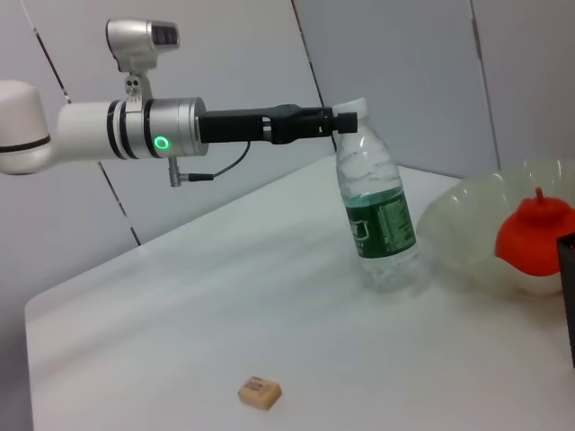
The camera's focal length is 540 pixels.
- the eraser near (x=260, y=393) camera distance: 18.4 in.
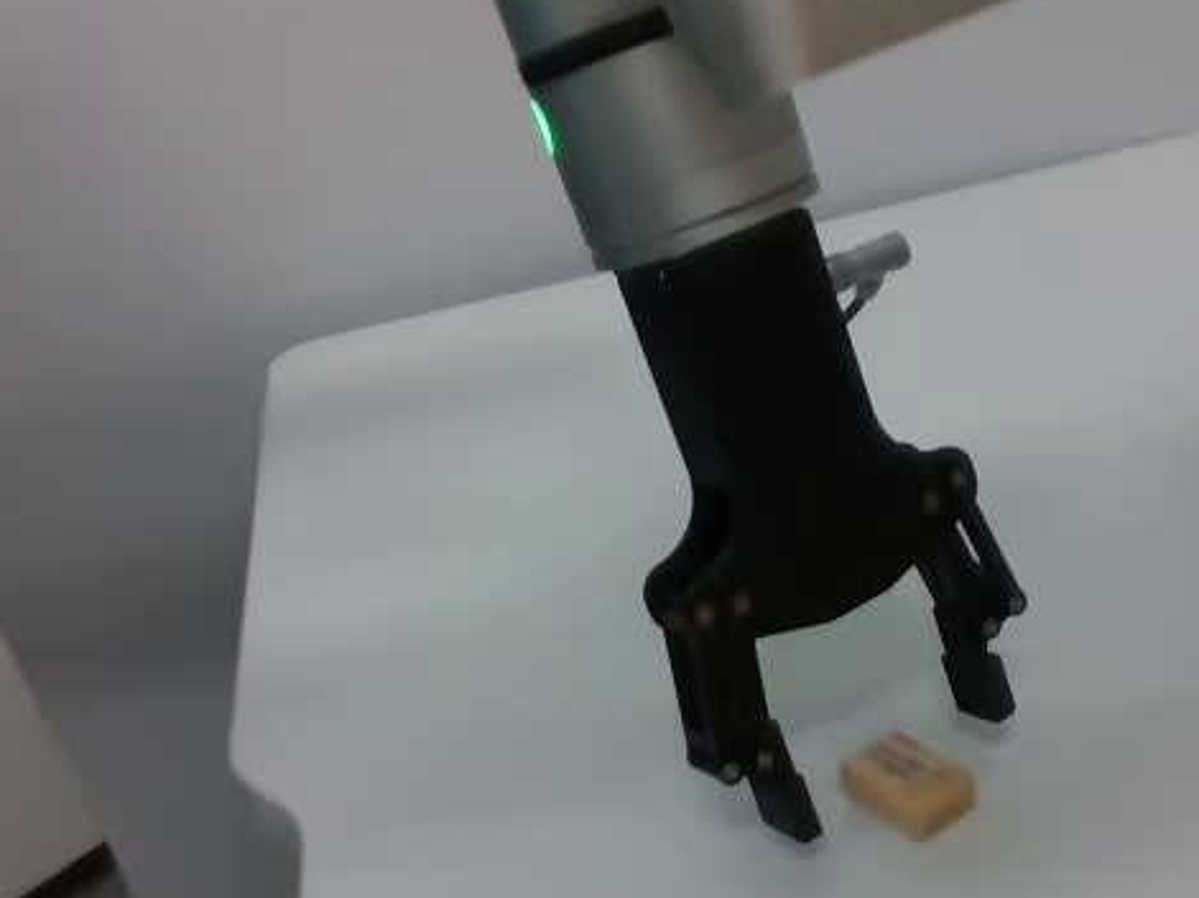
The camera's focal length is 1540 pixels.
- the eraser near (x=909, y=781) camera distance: 16.6 in.
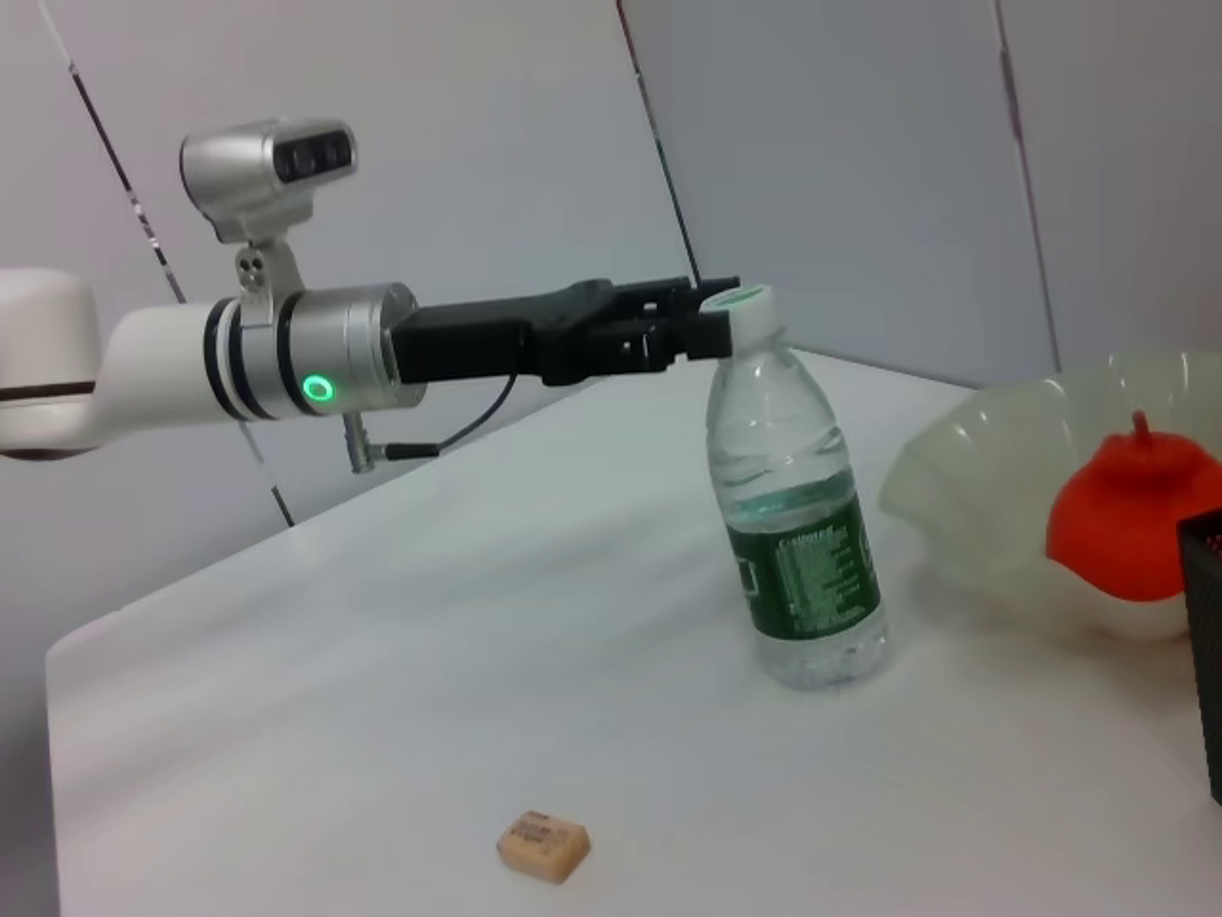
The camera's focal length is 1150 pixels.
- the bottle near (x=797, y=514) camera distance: 19.4 in.
